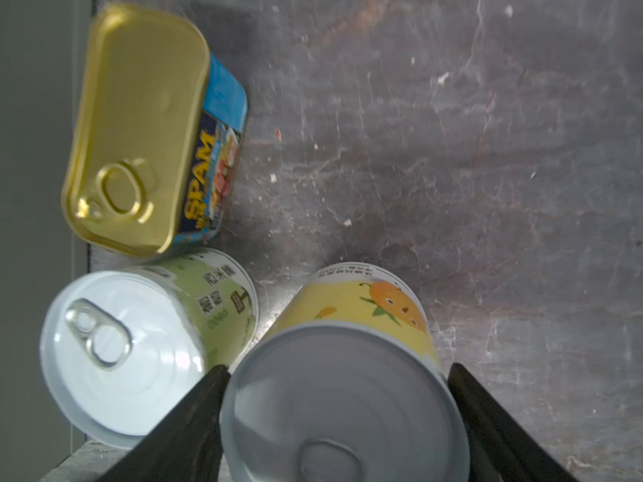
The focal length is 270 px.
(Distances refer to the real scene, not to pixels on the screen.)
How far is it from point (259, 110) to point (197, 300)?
0.108 metres

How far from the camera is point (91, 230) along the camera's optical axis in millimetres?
135

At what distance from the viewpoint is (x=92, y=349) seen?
12.7 cm

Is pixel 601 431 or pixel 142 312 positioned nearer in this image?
pixel 142 312

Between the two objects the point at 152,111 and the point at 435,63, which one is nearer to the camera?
the point at 152,111

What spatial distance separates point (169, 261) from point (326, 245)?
84 millimetres

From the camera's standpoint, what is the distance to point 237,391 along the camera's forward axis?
3.09 inches

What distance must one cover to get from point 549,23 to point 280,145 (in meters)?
0.163

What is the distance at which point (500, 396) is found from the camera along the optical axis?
0.531 feet

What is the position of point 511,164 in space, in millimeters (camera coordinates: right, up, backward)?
(110, 41, -147)

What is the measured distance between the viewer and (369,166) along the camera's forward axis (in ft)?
0.522

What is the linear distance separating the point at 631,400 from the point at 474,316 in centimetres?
10.1

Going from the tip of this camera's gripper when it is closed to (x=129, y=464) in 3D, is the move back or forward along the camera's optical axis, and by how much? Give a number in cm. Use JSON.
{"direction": "back", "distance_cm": 3.1}

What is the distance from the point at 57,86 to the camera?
16.1cm

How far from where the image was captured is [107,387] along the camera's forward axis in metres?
0.129

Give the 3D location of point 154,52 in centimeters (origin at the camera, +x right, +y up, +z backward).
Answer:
(-7.3, 7.8, -12.1)

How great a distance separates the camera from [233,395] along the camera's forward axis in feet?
0.259

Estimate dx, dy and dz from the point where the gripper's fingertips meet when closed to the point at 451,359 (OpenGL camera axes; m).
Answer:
(0.075, -0.021, -0.068)

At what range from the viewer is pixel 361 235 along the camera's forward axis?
16.4 centimetres

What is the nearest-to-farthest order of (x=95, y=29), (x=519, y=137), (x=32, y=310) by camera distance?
(x=95, y=29)
(x=519, y=137)
(x=32, y=310)

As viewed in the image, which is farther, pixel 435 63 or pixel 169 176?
pixel 435 63

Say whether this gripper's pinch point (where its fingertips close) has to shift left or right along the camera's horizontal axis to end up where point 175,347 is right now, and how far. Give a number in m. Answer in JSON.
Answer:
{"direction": "left", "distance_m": 0.067}

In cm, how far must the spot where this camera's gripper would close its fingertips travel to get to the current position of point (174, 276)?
8.6

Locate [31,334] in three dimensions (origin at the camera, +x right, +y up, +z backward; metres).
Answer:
(-0.164, -0.050, -0.167)

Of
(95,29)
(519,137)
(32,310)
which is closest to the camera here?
(95,29)

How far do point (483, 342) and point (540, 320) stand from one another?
1.37 inches

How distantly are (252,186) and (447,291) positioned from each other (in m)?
0.134
